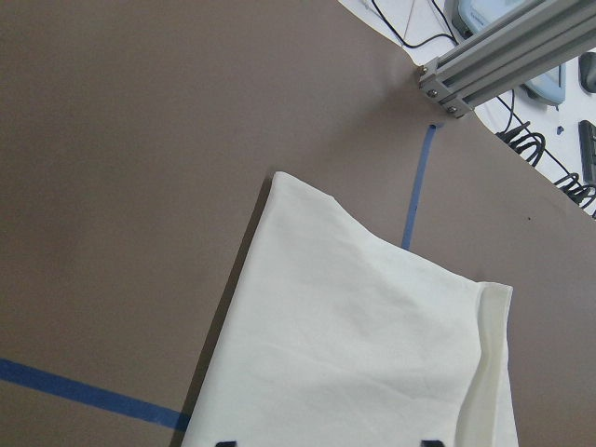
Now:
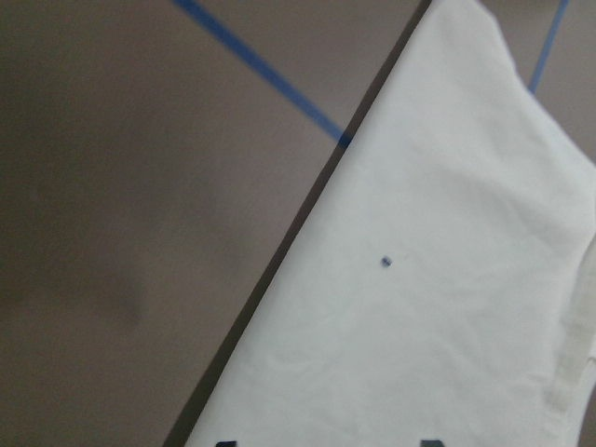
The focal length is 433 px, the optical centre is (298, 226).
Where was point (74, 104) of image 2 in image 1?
out of view
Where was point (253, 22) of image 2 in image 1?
[85, 328]
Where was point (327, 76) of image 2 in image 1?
[180, 344]
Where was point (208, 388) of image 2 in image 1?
out of view
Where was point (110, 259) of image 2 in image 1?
out of view
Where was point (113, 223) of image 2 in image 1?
out of view
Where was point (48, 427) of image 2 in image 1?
out of view
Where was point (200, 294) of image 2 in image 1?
out of view
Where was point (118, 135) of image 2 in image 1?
out of view
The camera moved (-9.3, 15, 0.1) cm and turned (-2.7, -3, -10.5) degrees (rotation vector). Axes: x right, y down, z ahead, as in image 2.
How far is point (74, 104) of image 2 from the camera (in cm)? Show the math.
Same point in image 1: out of view, so can't triangulate
Depth ≈ 21.0 cm
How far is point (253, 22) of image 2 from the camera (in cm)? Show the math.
Same point in image 1: (85, 328)
Lens distortion: small
Corrected for the turn = (85, 328) rotated by (2.7, 3, 10.5) degrees = (101, 268)
Shift in y = 268 - 22 = 246 px
Pixels from centre = 268 - 226 = 42 px
Depth = (focal length × move down - pixels from centre × move ahead) / shift = (433 × 15 - 42 × 0.1) / 246 = (6495 - 4.2) / 246 = 6490.8 / 246 = 26.4 cm
